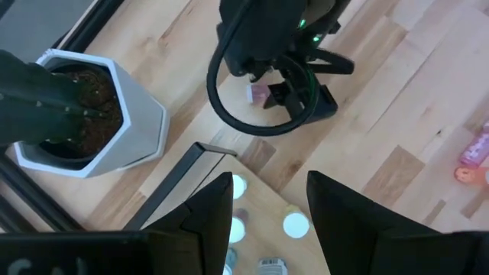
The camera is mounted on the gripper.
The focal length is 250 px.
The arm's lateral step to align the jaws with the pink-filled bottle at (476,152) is 0.30m to the right.
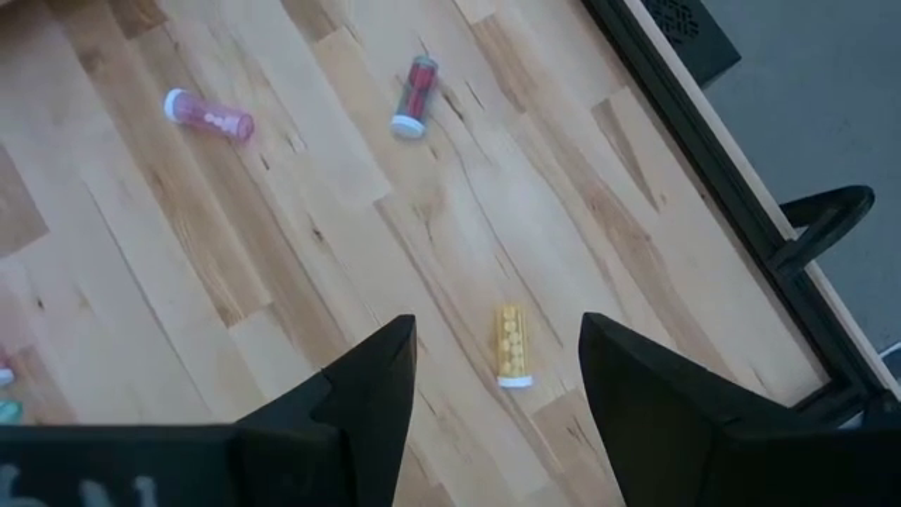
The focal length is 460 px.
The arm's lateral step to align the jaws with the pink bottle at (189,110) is 0.23m to the left.
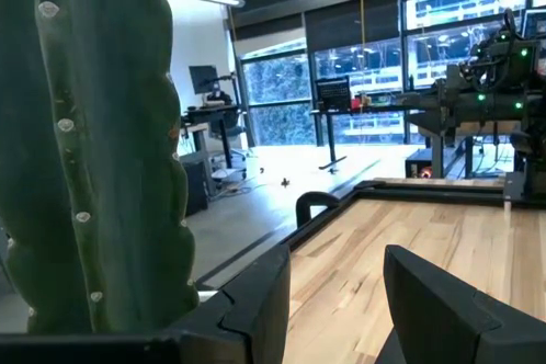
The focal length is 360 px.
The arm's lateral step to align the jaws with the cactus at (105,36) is 0.07m to the left.
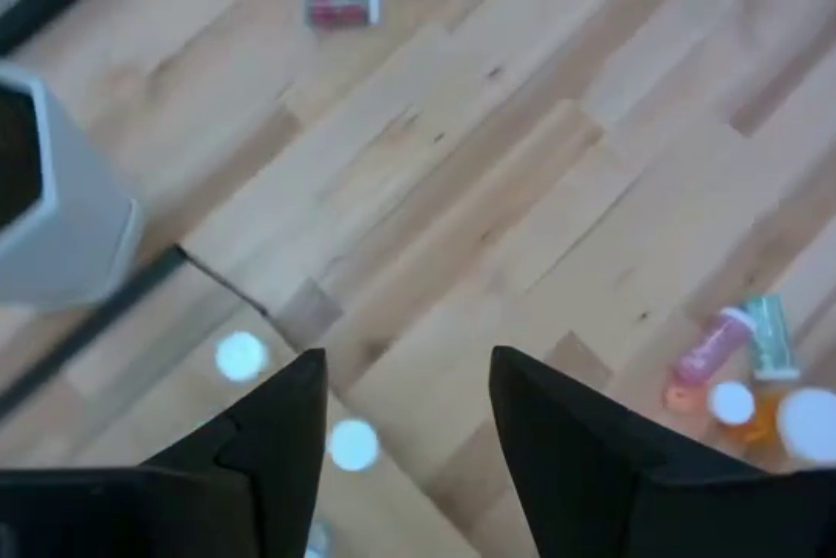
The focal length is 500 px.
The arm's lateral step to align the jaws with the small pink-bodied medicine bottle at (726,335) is 0.26m to the right.
